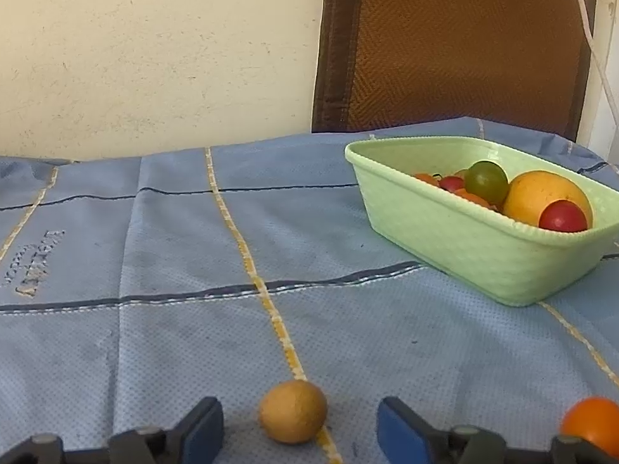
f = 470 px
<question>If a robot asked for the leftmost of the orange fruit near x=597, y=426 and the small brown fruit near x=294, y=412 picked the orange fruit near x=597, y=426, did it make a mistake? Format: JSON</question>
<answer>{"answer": "yes"}</answer>
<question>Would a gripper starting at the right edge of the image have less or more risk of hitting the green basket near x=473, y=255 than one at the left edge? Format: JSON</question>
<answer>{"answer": "more"}</answer>
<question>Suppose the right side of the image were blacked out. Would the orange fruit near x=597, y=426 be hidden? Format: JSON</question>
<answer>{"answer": "yes"}</answer>
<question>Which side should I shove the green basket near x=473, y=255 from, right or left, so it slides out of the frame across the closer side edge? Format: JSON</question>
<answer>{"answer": "left"}</answer>
